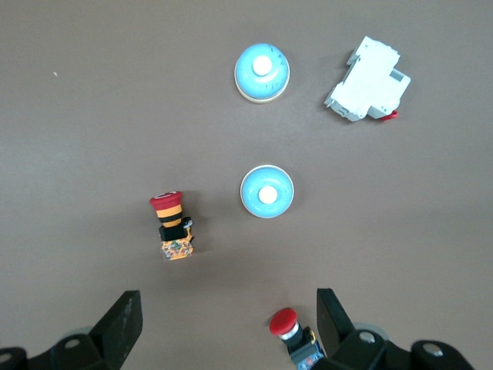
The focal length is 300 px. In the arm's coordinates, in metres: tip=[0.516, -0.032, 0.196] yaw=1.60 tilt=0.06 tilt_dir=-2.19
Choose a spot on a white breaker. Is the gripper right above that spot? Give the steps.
White breaker: at (372, 88)
Spot straight below the gripper: (246, 221)
Gap right in the image ≈ 0.139 m
Gap up in the image ≈ 0.150 m
Image right, in the arm's axes = (cos(yaw), sin(yaw)) = (cos(1.60), sin(1.60)) = (-0.029, 1.000)
Image up, in the arm's axes = (-sin(yaw), cos(yaw)) = (-1.000, -0.029)
Move = gap right * image right + gap up * image up = 0.139 * (-0.029, 1.000) + 0.150 * (-1.000, -0.029) = (-0.154, 0.135) m
New position = tip + move = (0.516, -0.032) + (-0.154, 0.135) = (0.362, 0.103) m
Length of the move = sqrt((-0.154)^2 + 0.135^2) = 0.205 m
Lined up (within 0.02 m)? 0.205 >= 0.02, so no
